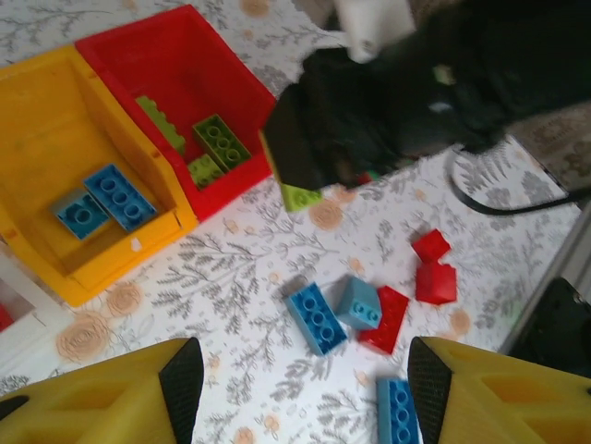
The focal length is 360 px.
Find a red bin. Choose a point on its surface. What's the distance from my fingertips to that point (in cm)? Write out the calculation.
Where the fingertips would meet: pixel (305, 354), depth: about 9.4 cm
Red bin: pixel (185, 60), depth: about 38.6 cm
Ahead = object depth - fingertip depth = 38.6 - 9.4 = 29.2 cm
Right of the fingertips: about -12.4 cm
Down from the fingertips: about -20.9 cm
Straight-line distance = sqrt(ahead^2 + right^2 + down^2) = sqrt(29.2^2 + (-12.4)^2 + (-20.9)^2) = 38.0 cm
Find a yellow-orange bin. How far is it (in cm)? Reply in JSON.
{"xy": [37, 139], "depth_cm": 33.7}
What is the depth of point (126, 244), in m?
0.292
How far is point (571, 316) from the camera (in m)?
0.454
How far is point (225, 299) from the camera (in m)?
0.344
